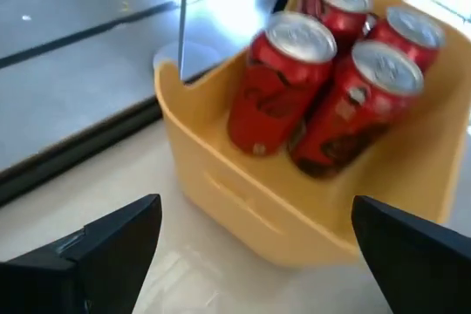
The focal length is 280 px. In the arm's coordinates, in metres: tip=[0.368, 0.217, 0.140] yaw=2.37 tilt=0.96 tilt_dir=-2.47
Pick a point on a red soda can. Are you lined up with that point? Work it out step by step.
Red soda can: pixel (292, 51)
Going straight down, the gripper lands at: (205, 282)
Gap right in the picture ≈ 0.041 m
Gap up in the picture ≈ 0.125 m
Picture right, in the arm's axes = (cos(yaw), sin(yaw)) = (cos(2.37), sin(2.37)) = (-0.717, 0.697)
Picture up, in the arm's axes = (-sin(yaw), cos(yaw)) = (-0.697, -0.717)
Move = gap right · picture right + gap up · picture up = 0.041 · (-0.717, 0.697) + 0.125 · (-0.697, -0.717) = (-0.117, -0.061) m
Target = tip + move = (0.368, 0.217) + (-0.117, -0.061) = (0.251, 0.156) m
Length of the move = √((-0.117)² + (-0.061)²) = 0.132 m
Lined up (within 0.02 m)? 0.132 ≥ 0.02, so no
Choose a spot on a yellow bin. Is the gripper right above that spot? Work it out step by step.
Yellow bin: pixel (283, 209)
Going straight down, the gripper lands at: (205, 282)
Gap right in the picture ≈ 0.025 m
Gap up in the picture ≈ 0.013 m
Picture right, in the arm's axes = (cos(yaw), sin(yaw)) = (cos(2.37), sin(2.37)) = (-0.717, 0.697)
Picture up, in the arm's axes = (-sin(yaw), cos(yaw)) = (-0.697, -0.717)
Move = gap right · picture right + gap up · picture up = 0.025 · (-0.717, 0.697) + 0.013 · (-0.697, -0.717) = (-0.027, 0.008) m
Target = tip + move = (0.368, 0.217) + (-0.027, 0.008) = (0.341, 0.225) m
Length of the move = √((-0.027)² + 0.008²) = 0.028 m
Lined up (within 0.02 m)? 0.028 ≥ 0.02, so no
